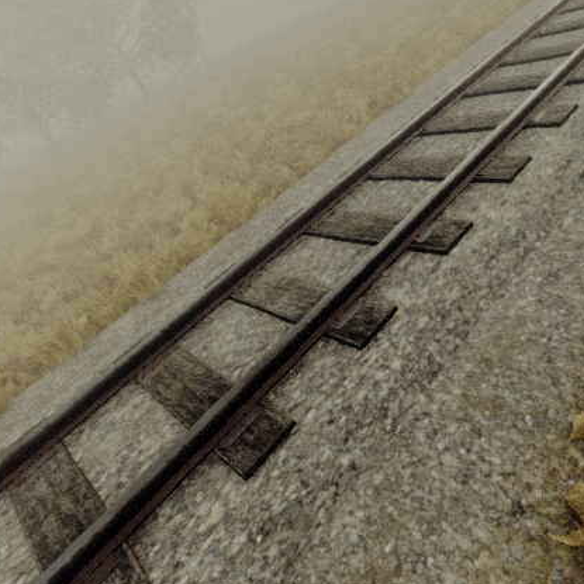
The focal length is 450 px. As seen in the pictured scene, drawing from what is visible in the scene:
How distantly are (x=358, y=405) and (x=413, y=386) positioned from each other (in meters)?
0.41

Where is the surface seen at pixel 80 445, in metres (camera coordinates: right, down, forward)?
(-1.77, 1.31, 4.05)

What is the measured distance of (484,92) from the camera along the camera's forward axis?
6.49 m

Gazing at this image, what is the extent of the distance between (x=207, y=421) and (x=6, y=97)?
27.6 metres

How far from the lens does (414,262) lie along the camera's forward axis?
13.1ft

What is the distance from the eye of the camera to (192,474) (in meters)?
3.21

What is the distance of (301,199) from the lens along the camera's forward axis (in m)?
6.75

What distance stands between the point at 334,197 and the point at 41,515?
422 centimetres

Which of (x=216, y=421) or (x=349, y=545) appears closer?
(x=349, y=545)

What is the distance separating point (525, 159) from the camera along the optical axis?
446cm

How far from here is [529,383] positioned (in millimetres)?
2713

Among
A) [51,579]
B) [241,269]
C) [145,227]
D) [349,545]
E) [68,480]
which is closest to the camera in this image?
[349,545]

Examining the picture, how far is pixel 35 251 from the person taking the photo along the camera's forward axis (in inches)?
438

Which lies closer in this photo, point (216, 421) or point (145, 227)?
point (216, 421)

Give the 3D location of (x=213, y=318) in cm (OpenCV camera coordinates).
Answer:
(-79, 28, 478)

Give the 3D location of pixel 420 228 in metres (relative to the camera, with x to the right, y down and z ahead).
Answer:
(1.25, -0.61, 4.25)

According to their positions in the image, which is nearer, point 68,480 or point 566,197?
point 68,480

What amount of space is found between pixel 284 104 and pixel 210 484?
37.4 ft

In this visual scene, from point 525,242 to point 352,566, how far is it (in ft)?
9.49

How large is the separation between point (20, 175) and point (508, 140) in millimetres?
27506

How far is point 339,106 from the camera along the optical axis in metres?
11.3

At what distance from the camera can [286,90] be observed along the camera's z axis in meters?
13.9

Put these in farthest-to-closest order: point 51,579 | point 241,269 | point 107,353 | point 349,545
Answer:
point 107,353 > point 241,269 > point 51,579 > point 349,545
